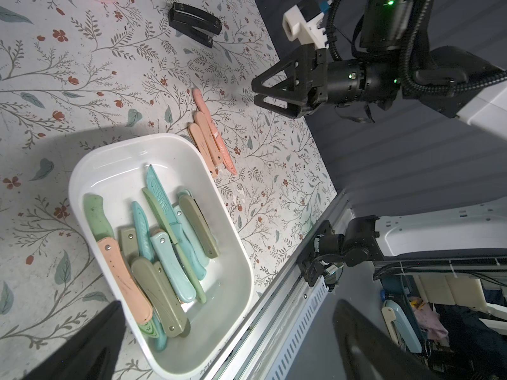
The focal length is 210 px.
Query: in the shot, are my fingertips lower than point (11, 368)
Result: No.
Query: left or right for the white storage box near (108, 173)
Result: Pretty sure it's left.
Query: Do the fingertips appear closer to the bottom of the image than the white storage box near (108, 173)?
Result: Yes.
